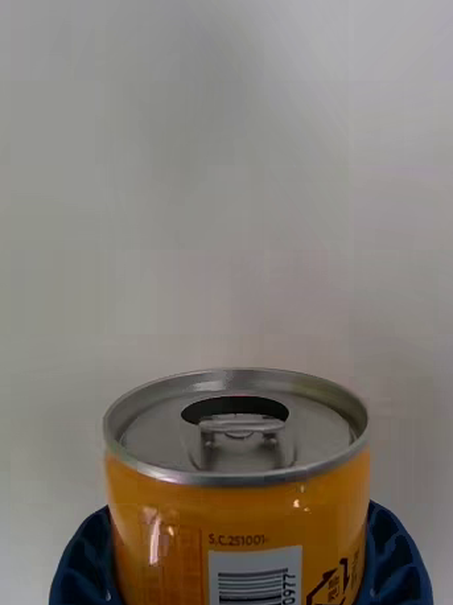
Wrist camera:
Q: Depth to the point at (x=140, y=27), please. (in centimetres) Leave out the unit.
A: 16.9
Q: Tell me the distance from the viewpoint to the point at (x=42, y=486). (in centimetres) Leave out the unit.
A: 17.9
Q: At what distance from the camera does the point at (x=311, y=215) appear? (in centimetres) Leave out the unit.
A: 15.7
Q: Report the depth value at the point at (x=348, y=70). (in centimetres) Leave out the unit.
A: 15.4
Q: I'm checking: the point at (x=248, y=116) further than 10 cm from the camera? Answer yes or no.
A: Yes
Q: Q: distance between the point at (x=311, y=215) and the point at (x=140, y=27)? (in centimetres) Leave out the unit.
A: 8.1
